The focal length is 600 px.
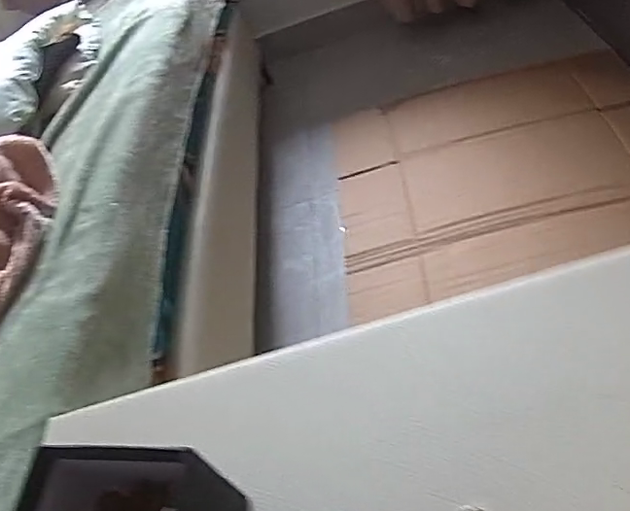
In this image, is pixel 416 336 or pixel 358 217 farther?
pixel 358 217

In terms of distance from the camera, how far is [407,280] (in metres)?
0.975

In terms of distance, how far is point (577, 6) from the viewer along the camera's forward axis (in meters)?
1.365

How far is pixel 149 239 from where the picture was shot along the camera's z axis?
2.155ft

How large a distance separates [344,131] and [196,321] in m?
0.783

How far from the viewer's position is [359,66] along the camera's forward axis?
156.1 cm

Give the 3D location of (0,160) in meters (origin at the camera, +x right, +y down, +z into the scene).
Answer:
(-0.373, -0.132, 0.650)

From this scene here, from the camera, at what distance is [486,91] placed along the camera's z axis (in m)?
1.277

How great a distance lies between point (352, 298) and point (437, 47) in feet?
2.777

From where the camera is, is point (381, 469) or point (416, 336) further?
point (416, 336)

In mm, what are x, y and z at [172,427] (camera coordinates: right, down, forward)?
(-85, 101, 339)

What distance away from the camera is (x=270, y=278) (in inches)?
43.44

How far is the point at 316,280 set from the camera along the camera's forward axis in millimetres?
1054

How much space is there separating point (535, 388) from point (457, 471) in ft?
0.184

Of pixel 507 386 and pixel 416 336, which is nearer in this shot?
pixel 507 386

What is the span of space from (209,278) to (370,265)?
342mm

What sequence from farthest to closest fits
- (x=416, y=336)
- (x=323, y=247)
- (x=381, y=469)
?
(x=323, y=247) > (x=416, y=336) > (x=381, y=469)

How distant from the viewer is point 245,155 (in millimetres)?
1126

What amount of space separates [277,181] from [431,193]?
0.369 metres

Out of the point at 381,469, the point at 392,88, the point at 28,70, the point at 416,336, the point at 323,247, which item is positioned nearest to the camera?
the point at 381,469

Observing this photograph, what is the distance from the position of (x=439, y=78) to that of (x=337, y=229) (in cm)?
52.6

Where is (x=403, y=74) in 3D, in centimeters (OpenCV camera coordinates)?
(22.0, -46.3, 145.1)

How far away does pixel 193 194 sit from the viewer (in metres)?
0.865
